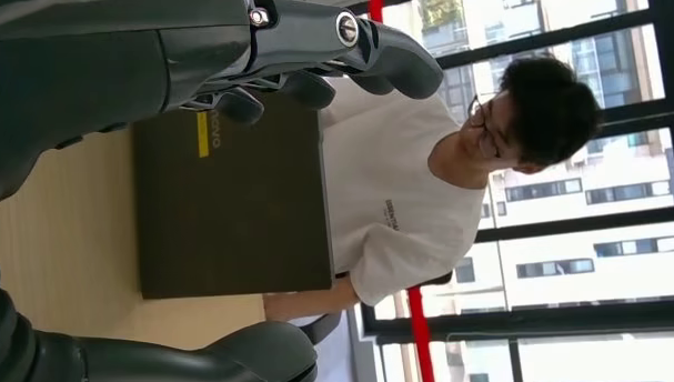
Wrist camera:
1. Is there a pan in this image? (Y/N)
N.
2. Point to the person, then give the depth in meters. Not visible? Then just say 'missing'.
(419, 202), 0.97 metres
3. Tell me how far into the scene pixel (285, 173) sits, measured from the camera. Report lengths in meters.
0.43 metres.
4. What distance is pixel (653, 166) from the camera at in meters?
2.49 metres.
